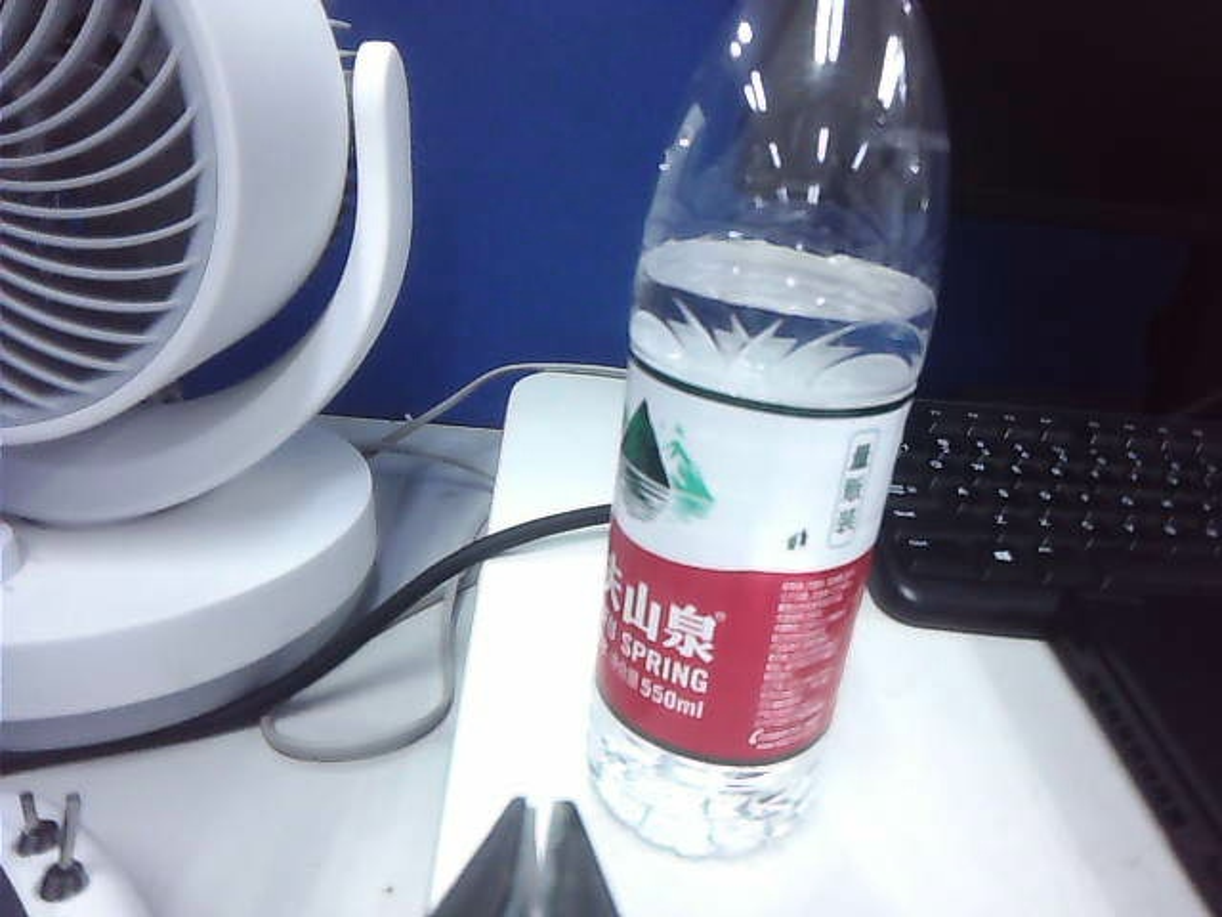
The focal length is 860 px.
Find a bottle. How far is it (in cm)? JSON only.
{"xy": [783, 319], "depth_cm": 16.5}
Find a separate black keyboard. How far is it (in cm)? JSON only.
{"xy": [1020, 507], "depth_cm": 36.9}
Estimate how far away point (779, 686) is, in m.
0.196
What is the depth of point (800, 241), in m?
0.164
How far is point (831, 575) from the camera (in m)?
0.186
